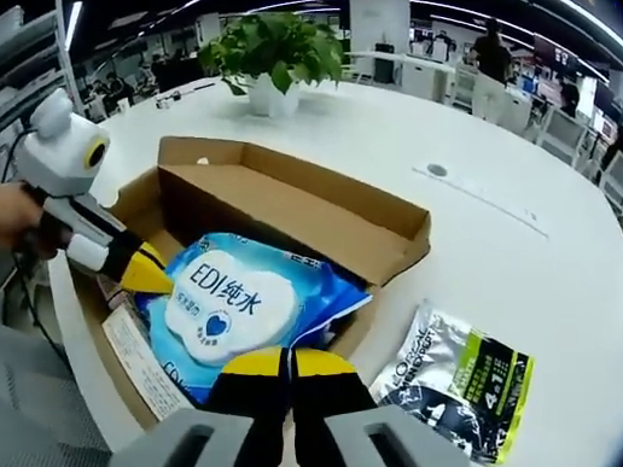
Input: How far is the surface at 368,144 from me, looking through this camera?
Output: Approximately 19.2 inches.
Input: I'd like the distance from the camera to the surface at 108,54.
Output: Approximately 127.1 inches.
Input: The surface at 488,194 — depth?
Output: Approximately 14.6 inches.
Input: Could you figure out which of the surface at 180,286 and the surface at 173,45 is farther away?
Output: The surface at 173,45.
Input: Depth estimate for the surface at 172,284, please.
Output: Approximately 7.1 inches.
